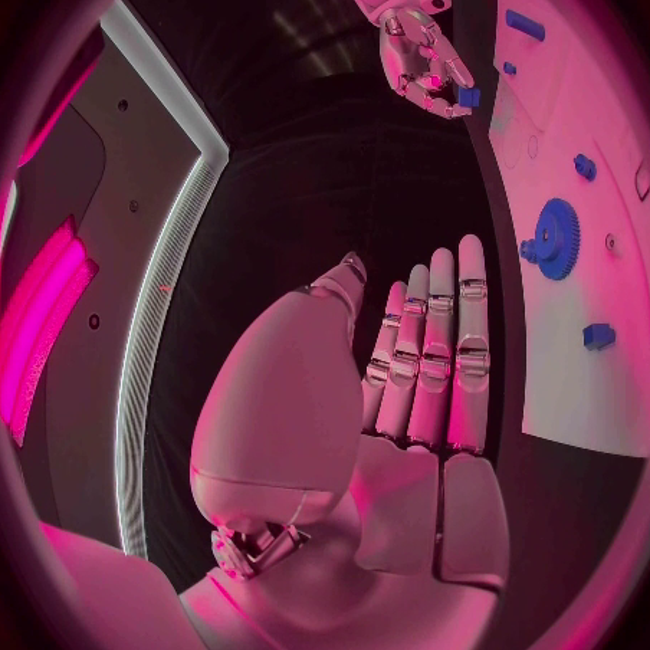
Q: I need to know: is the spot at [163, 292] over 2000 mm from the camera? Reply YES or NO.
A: NO
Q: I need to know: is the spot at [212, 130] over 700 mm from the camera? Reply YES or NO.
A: YES
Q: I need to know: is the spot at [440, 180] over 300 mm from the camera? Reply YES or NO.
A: YES
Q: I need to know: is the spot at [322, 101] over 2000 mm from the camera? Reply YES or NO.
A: NO
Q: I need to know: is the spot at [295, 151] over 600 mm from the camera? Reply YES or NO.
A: YES
